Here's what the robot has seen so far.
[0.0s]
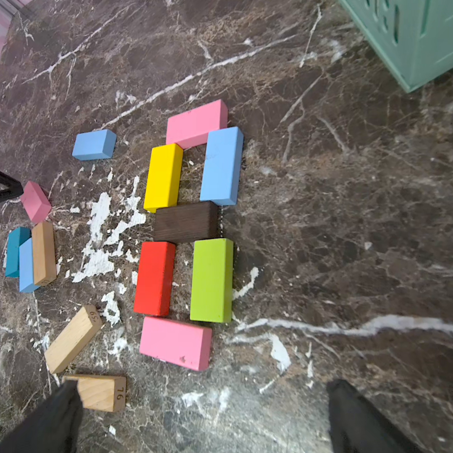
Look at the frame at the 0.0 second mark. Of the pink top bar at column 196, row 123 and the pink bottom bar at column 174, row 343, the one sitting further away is the pink top bar.
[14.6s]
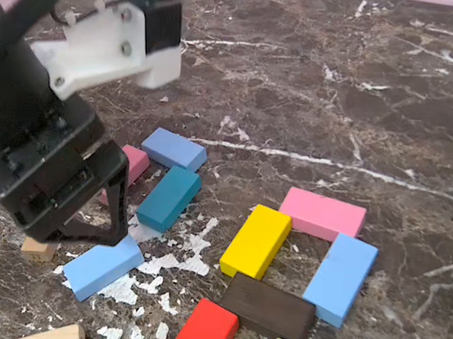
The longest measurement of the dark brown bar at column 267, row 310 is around 6cm.
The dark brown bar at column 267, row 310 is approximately 3cm in width.
